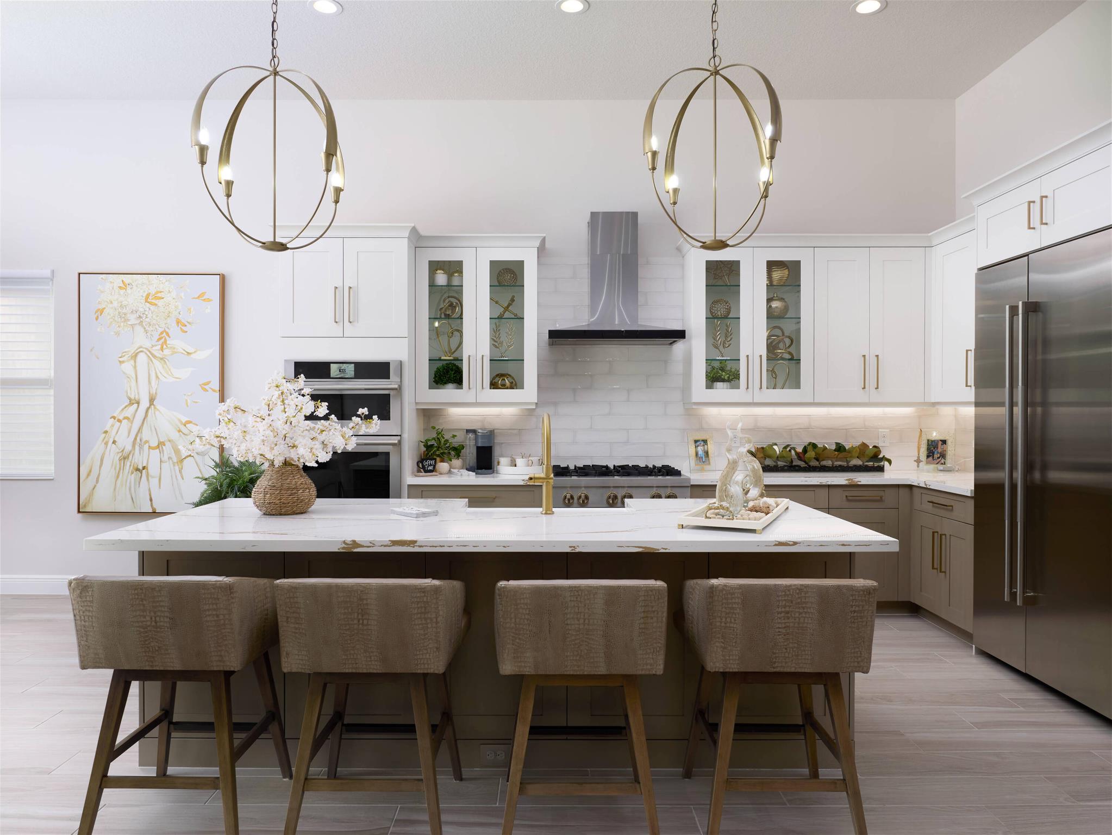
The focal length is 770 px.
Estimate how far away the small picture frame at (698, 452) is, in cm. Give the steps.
Edges: (699, 432), (701, 471)
Real size ≈ 27.4 cm
Apparent size = √((701 − 699)² + (471 − 432)²) = 39 px
Distance from the camera = focal length × real size / apparent size = 770 × 27.4 / 39 = 541.0 cm
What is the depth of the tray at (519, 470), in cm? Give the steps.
Edges: (496, 470), (542, 470)
Real size ≈ 32.6 cm
Apparent size = 542 − 496 = 46 px
Distance from the camera = focal length × real size / apparent size = 770 × 32.6 / 46 = 545.7 cm
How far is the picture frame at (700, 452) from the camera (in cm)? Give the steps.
Edges: (699, 432), (702, 471)
Real size ≈ 27.9 cm
Apparent size = √((702 − 699)² + (471 − 432)²) = 39 px
Distance from the camera = focal length × real size / apparent size = 770 × 27.9 / 39 = 550.8 cm
